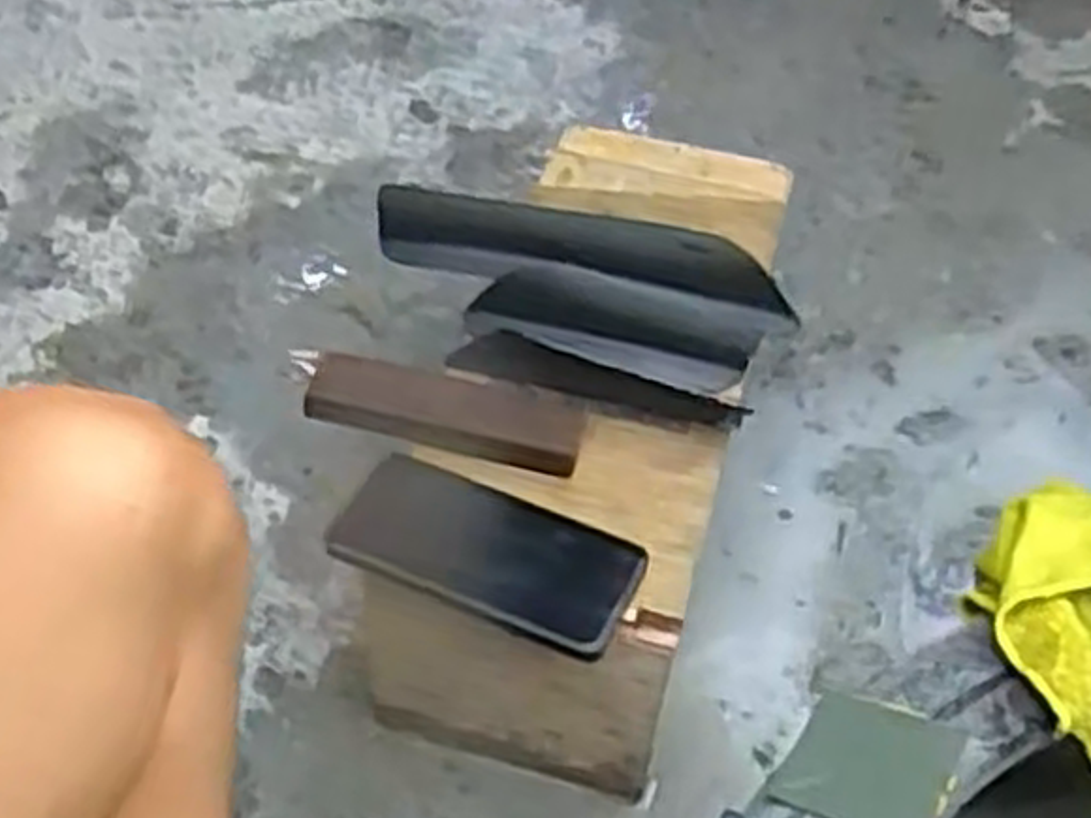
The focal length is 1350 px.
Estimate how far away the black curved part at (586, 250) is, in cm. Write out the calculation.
Endpoints: (376, 220), (782, 292)
Actual size ≈ 27.5 cm
Apparent size = √((782 - 376)² + (292 - 220)²) = 412 px
Depth = focal length · actual size / apparent size = 1350 · 27.5 / 412 = 90.1 cm
